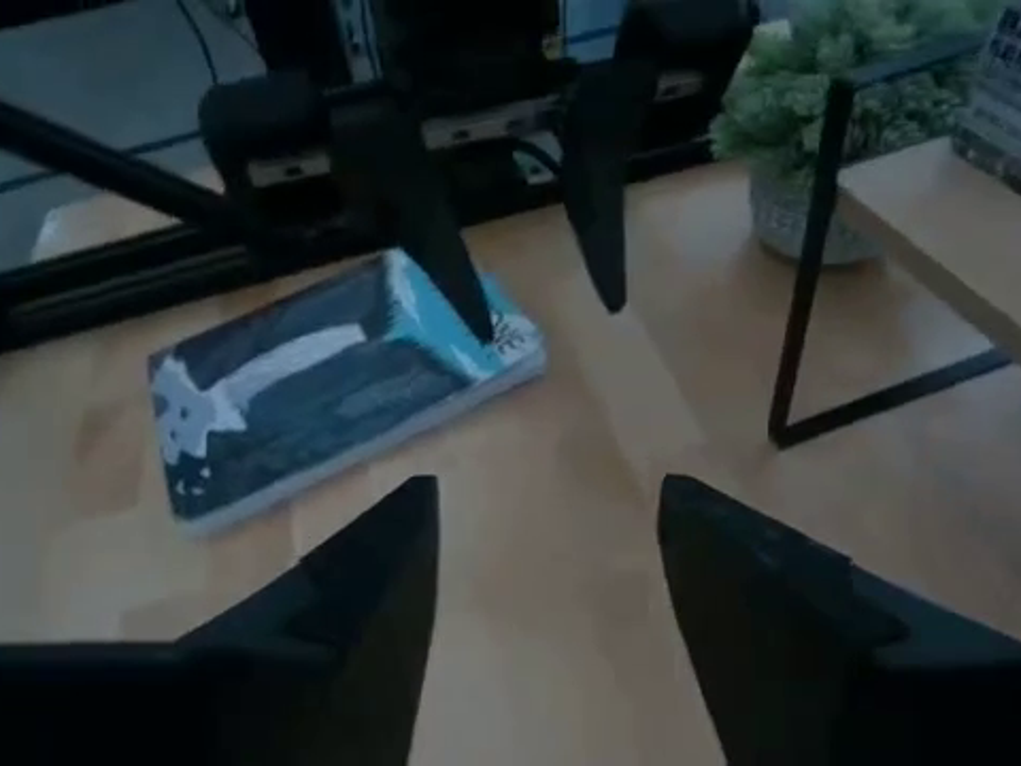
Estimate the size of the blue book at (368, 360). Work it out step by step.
Physical span: about 21.6 cm
Opposite edges: (160, 453), (508, 298)
Span in pixels = sqrt((508 - 160)^2 + (453 - 298)^2) = 381 px
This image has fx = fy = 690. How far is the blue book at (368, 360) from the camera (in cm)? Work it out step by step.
Depth = focal length * physical span / span in pixels = 690 * 21.6 / 381 = 39.1 cm
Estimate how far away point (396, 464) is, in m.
0.36
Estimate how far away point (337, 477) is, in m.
0.36
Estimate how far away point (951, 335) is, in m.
0.37
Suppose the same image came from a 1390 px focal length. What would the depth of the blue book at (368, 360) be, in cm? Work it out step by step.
Depth = focal length * physical span / span in pixels = 1390 * 21.6 / 381 = 78.8 cm
